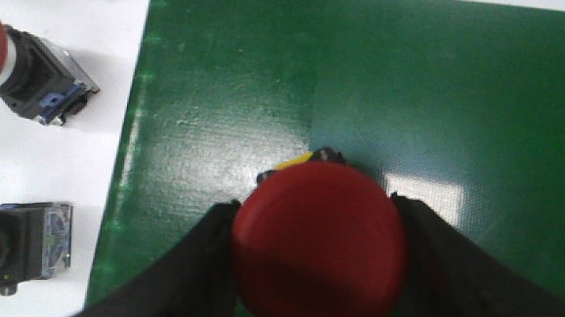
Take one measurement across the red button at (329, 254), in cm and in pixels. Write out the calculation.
Real span ≈ 3.9 cm
Endpoints: (232, 254), (406, 254)
Span in pixels = 406 − 232 = 174 px
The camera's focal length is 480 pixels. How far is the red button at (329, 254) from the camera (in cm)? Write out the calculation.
Distance = focal length × real span / span in pixels = 480 × 3.9 / 174 = 10.8 cm
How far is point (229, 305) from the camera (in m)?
0.112
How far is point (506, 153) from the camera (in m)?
0.175
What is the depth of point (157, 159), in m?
0.183
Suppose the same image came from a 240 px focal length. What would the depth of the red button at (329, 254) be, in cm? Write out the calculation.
Distance = focal length × real span / span in pixels = 240 × 3.9 / 174 = 5.4 cm
